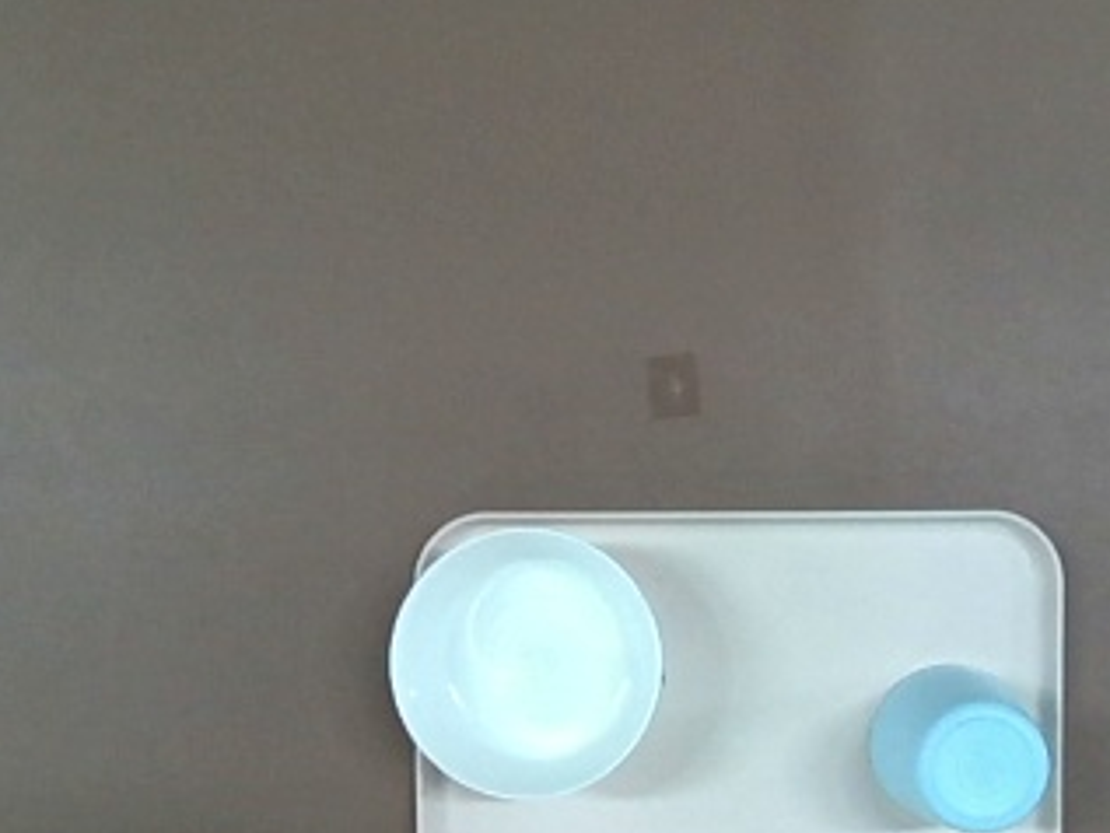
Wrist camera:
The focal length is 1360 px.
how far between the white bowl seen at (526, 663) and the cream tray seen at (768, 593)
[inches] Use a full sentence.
As the crow flies, the white bowl seen at (526, 663) to the cream tray seen at (768, 593) is 4.7in.
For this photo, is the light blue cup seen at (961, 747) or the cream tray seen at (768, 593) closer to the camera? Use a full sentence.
Of the light blue cup seen at (961, 747) and the cream tray seen at (768, 593), the one in front from the camera's view is the light blue cup.
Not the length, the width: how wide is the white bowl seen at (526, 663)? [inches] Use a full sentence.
A grasp on the white bowl seen at (526, 663) requires a jaw opening of about 4.7in.
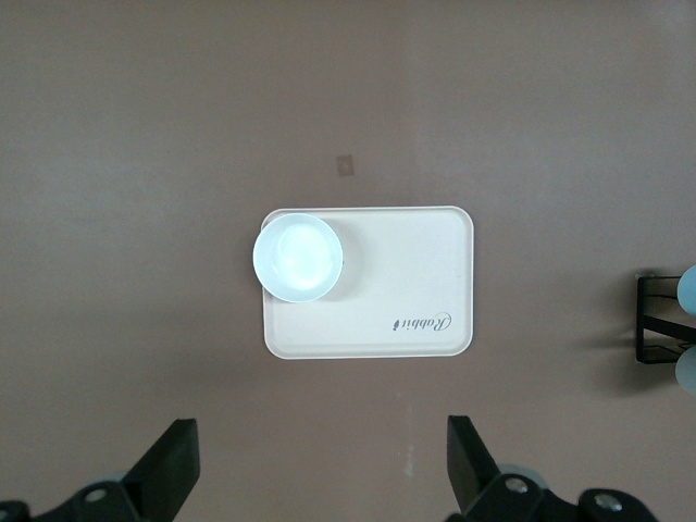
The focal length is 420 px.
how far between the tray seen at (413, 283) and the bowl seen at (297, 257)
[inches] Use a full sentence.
As the crow flies, the tray seen at (413, 283) to the bowl seen at (297, 257) is 6.8in.
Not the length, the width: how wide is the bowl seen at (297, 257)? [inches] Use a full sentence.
A grasp on the bowl seen at (297, 257) requires a jaw opening of about 4.7in.
